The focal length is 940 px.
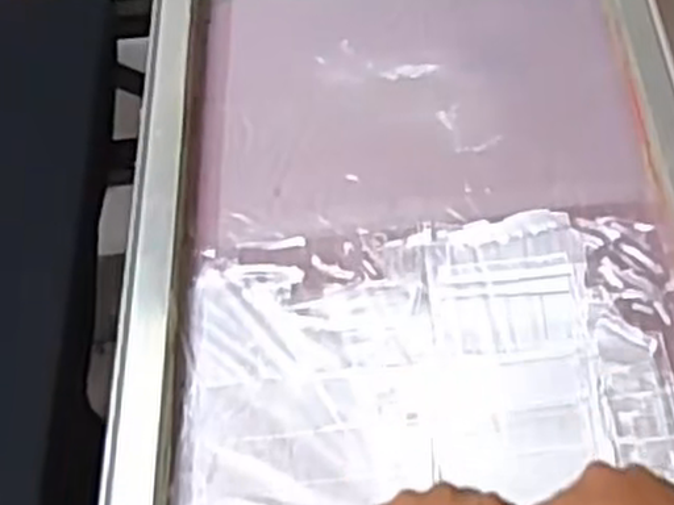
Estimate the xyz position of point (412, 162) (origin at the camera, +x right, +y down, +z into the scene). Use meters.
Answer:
(0.066, -0.078, 0.798)

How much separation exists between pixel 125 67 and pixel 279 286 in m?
0.32

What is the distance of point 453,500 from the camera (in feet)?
1.73

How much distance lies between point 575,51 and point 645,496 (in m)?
0.45

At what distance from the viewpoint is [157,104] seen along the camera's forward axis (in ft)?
2.74

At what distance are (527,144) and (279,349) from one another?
26.6 centimetres

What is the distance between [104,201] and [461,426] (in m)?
0.41

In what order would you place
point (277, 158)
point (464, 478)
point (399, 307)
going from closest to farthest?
point (464, 478) → point (399, 307) → point (277, 158)

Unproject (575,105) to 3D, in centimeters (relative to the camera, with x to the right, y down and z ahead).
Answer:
(21.1, -12.9, 79.6)

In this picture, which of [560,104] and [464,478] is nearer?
[464,478]

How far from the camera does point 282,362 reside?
72.6cm

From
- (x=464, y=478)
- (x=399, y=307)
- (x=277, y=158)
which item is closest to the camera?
(x=464, y=478)

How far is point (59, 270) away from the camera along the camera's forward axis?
79.1 centimetres

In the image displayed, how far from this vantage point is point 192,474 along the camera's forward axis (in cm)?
69.7

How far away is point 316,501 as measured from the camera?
26.66 inches

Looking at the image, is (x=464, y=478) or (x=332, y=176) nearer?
(x=464, y=478)

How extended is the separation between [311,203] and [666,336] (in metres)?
0.31

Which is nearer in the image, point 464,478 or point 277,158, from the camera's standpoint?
point 464,478

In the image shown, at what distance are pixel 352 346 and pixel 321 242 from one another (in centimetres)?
9.4

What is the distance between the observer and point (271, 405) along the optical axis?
2.336 ft

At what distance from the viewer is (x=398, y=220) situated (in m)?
0.77

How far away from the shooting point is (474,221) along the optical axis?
0.76m

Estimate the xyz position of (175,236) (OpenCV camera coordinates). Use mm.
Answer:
(-125, -17, 784)
